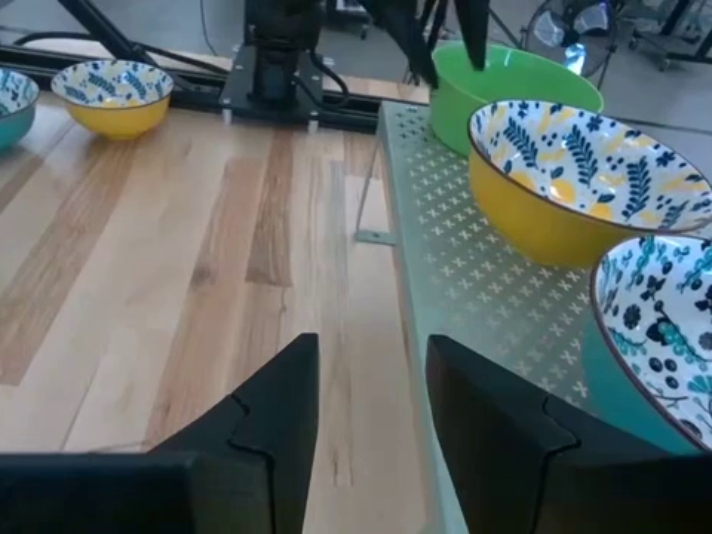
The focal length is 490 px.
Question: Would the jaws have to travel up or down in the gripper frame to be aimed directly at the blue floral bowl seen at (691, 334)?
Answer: Down.

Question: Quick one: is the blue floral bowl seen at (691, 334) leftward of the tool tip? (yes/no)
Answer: No.

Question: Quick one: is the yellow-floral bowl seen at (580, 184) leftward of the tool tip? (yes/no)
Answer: No.

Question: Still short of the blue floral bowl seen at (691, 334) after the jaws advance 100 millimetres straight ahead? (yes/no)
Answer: No.

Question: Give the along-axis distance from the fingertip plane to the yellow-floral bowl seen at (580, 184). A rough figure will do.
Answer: 19 centimetres.

